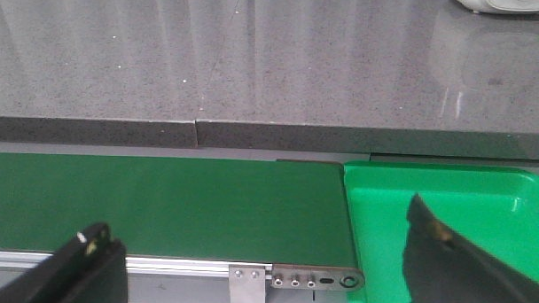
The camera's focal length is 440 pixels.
In this picture, the green tray @ 441,283 is left of the gripper or right? Tell me briefly. Looks like right.
